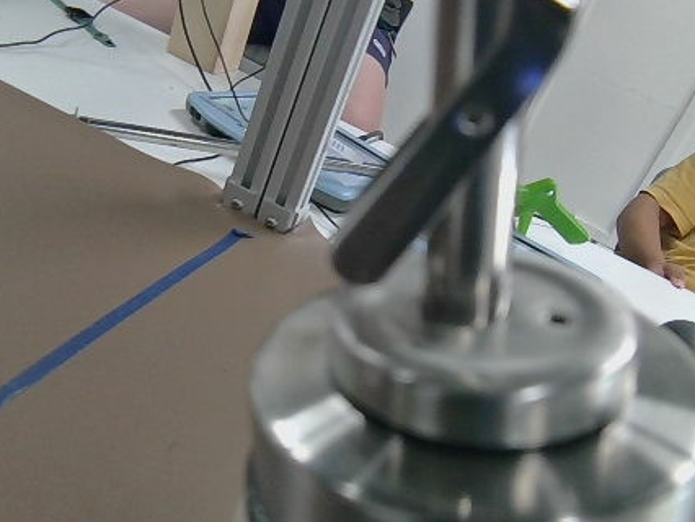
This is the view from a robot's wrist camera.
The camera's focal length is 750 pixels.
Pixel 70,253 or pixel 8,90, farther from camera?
Pixel 8,90.
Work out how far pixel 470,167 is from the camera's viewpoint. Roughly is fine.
14 cm.
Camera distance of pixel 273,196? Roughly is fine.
62 cm.
